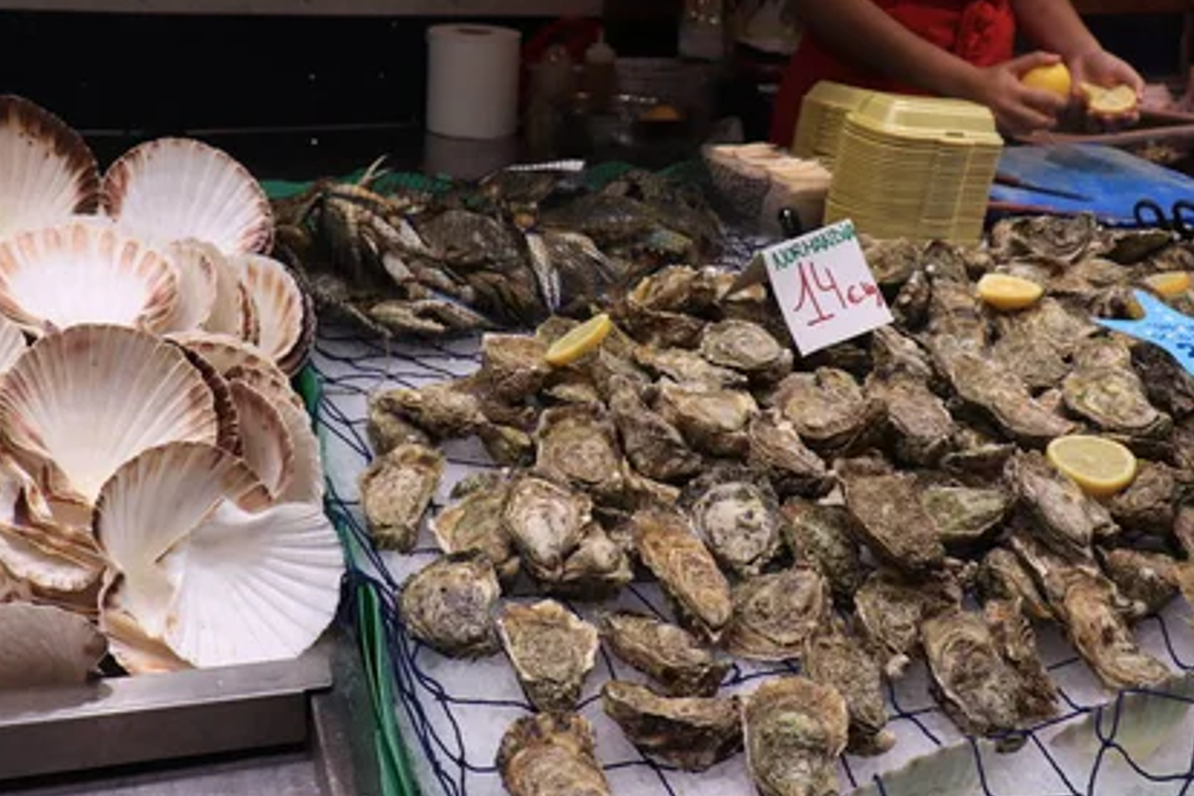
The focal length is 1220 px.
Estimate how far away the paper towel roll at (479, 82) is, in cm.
322.6
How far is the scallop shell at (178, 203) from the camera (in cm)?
150.3
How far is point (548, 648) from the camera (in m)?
1.01
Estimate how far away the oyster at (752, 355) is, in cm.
148.2
